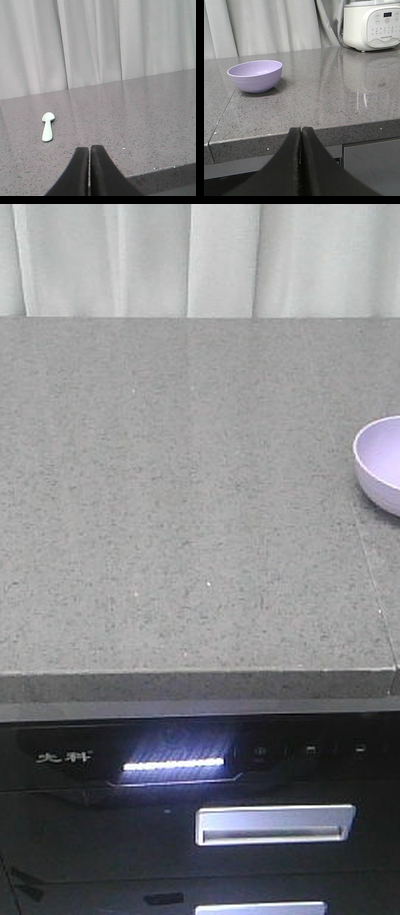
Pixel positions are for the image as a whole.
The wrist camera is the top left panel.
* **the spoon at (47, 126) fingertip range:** 43.7 centimetres
